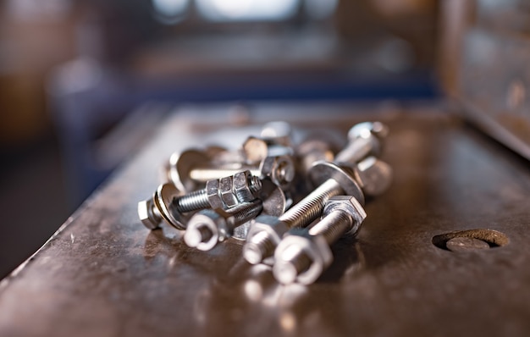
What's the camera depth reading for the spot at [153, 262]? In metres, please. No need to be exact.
~0.23 m
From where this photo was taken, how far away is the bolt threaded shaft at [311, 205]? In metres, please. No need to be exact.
~0.24 m
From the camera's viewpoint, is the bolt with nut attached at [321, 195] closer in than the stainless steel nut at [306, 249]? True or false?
false
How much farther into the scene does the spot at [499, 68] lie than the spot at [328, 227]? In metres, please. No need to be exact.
~0.10 m
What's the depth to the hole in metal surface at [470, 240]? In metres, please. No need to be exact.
~0.24 m
